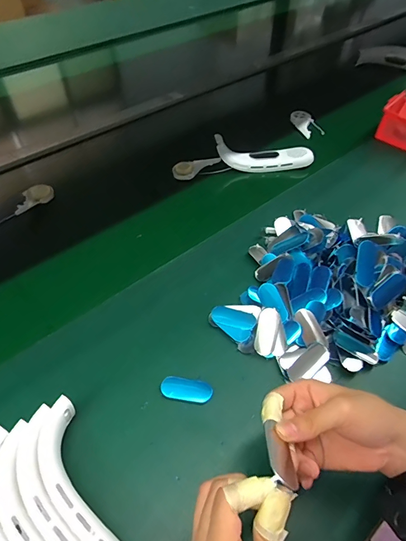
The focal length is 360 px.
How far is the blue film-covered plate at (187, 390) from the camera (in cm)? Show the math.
Edges: (160, 386), (213, 394)
Physical size ≈ 6.3 cm
Size in pixels = √((213 - 160)² + (394 - 386)²) = 54 px
Distance from the camera = focal length × physical size / size in pixels = 360 × 6.3 / 54 = 42.0 cm
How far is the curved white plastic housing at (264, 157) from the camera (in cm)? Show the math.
Edges: (216, 147), (313, 161)
Physical size ≈ 19.1 cm
Size in pixels = √((313 - 216)² + (161 - 147)²) = 98 px
Distance from the camera = focal length × physical size / size in pixels = 360 × 19.1 / 98 = 70.2 cm
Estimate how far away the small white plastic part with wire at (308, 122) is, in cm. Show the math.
Edges: (300, 110), (321, 135)
Physical size ≈ 7.2 cm
Size in pixels = √((321 - 300)² + (135 - 110)²) = 33 px
Distance from the camera = focal length × physical size / size in pixels = 360 × 7.2 / 33 = 78.5 cm
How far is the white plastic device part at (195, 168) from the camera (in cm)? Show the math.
Edges: (172, 167), (220, 162)
Physical size ≈ 9.3 cm
Size in pixels = √((220 - 172)² + (167 - 162)²) = 48 px
Distance from the camera = focal length × physical size / size in pixels = 360 × 9.3 / 48 = 69.8 cm
